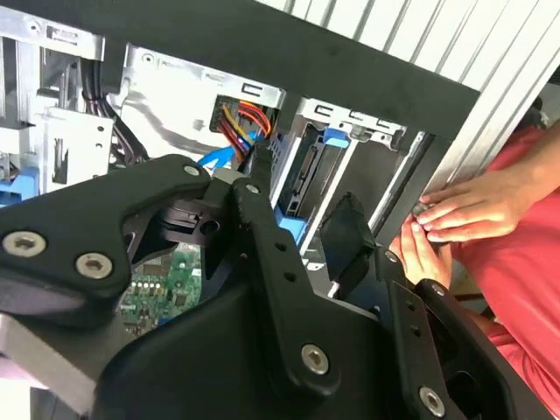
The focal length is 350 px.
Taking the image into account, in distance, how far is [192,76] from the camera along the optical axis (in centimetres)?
18.0

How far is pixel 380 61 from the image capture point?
0.199 m

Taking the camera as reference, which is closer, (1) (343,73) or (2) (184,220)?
(2) (184,220)

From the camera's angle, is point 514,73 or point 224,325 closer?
point 224,325

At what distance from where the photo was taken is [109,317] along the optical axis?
0.065m

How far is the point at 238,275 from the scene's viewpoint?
0.303 ft

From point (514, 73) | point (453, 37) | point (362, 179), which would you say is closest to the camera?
point (362, 179)

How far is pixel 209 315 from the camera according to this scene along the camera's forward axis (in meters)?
0.069

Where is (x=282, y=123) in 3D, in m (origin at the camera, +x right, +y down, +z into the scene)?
(0.002, -0.051, 0.208)

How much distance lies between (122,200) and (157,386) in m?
0.044

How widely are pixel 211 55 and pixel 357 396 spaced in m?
0.164

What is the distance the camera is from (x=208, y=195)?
0.369ft

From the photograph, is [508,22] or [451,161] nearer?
[508,22]

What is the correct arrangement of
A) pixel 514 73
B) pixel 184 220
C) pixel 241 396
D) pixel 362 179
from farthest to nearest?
pixel 514 73 → pixel 362 179 → pixel 184 220 → pixel 241 396

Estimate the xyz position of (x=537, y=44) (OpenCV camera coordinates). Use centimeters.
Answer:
(32.4, -20.5, 42.8)

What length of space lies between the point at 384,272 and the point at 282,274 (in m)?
0.046

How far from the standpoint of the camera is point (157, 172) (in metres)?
0.098

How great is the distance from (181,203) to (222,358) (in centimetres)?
5.3

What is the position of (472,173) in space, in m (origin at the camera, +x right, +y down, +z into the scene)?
(0.295, -0.053, 0.525)

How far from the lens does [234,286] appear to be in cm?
8.1

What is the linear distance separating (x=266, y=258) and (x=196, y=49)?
133 mm

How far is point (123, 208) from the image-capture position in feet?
0.259

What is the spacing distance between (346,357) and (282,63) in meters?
0.157
